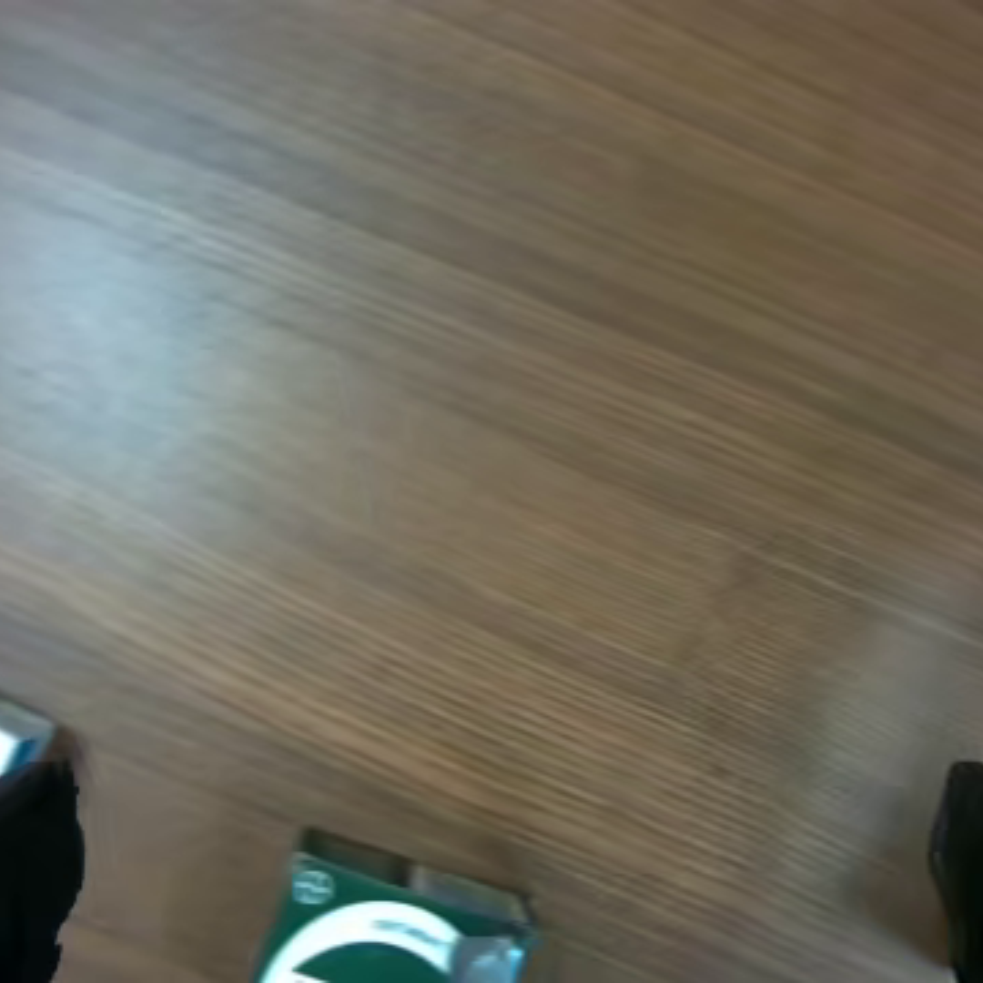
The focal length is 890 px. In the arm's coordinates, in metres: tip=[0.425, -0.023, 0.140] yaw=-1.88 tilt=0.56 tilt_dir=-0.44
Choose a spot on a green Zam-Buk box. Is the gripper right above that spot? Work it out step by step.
Green Zam-Buk box: pixel (386, 918)
Going straight down, the gripper lands at: (464, 669)
Gap right in the image ≈ -0.018 m
Gap up in the image ≈ -0.056 m
Image right, in the arm's axes = (cos(yaw), sin(yaw)) = (cos(-1.88), sin(-1.88)) = (-0.304, -0.953)
Image up, in the arm's axes = (-sin(yaw), cos(yaw)) = (0.953, -0.304)
Move = gap right * image right + gap up * image up = -0.018 * (-0.304, -0.953) + (-0.056) * (0.953, -0.304) = (-0.048, 0.034) m
New position = tip + move = (0.425, -0.023) + (-0.048, 0.034) = (0.377, 0.011) m
Length of the move = sqrt((-0.048)^2 + 0.034^2) = 0.059 m
Lined up (within 0.02 m)? 0.059 >= 0.02, so no
